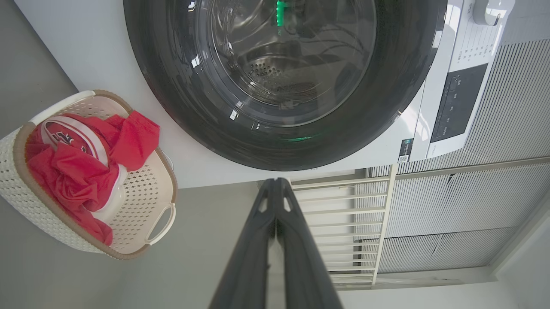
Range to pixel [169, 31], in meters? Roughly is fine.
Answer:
approx. 0.33 meters
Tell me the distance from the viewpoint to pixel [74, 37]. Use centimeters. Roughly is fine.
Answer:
approx. 36 centimeters
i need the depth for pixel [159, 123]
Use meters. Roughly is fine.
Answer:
approx. 0.45 meters
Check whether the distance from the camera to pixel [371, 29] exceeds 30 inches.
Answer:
no
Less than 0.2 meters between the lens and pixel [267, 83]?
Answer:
no
